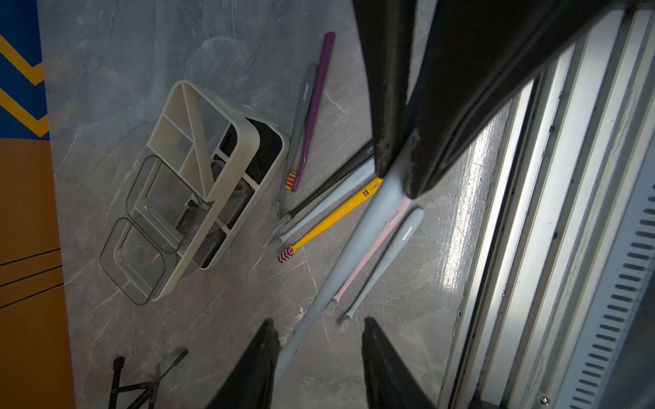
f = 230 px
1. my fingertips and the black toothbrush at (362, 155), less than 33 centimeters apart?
Yes.
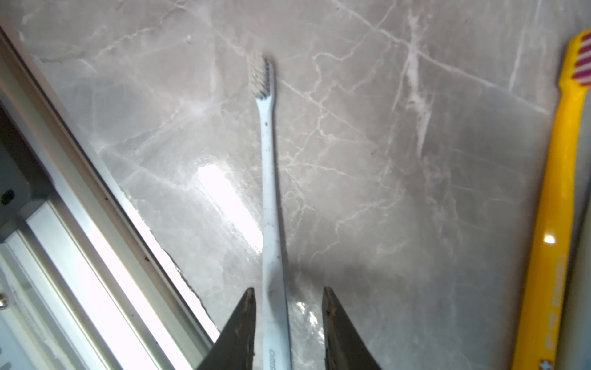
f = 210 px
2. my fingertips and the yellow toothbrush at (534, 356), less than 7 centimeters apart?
No.
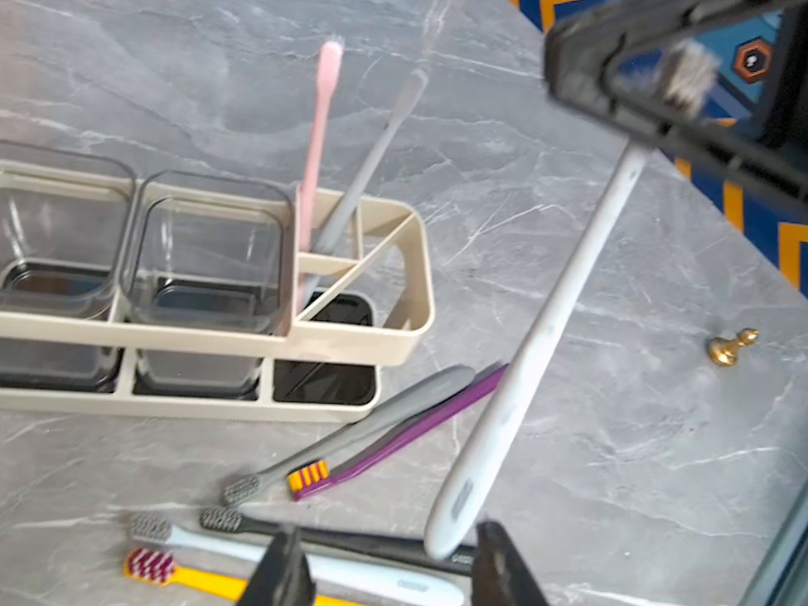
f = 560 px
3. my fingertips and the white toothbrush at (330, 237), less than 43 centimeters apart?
Yes.
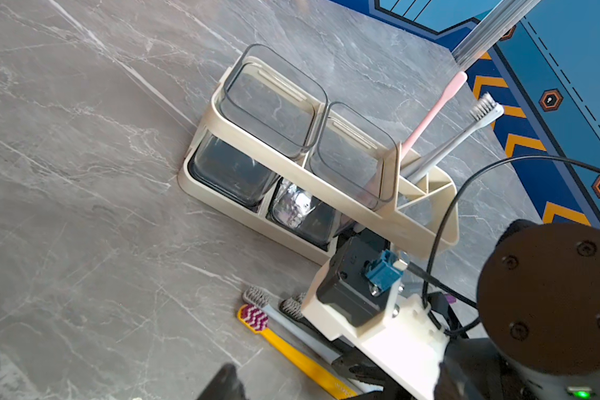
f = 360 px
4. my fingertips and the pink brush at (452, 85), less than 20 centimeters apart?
No.
